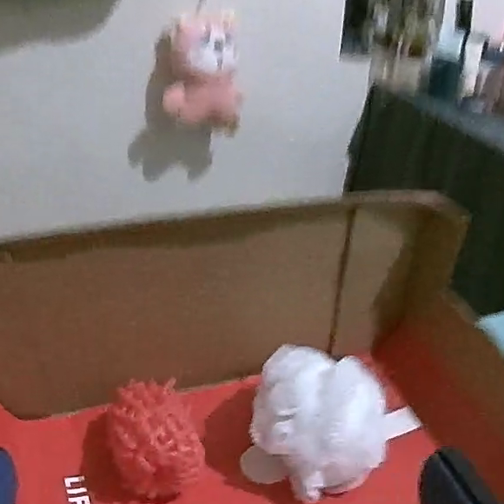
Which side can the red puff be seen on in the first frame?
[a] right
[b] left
b

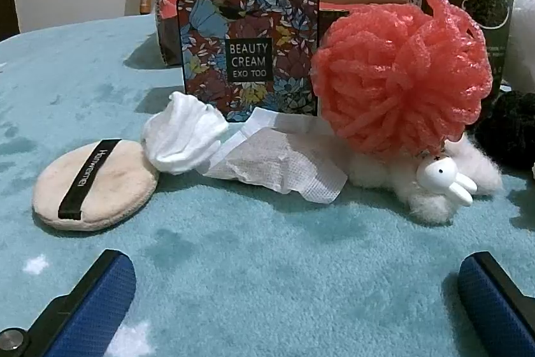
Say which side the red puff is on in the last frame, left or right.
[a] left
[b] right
b

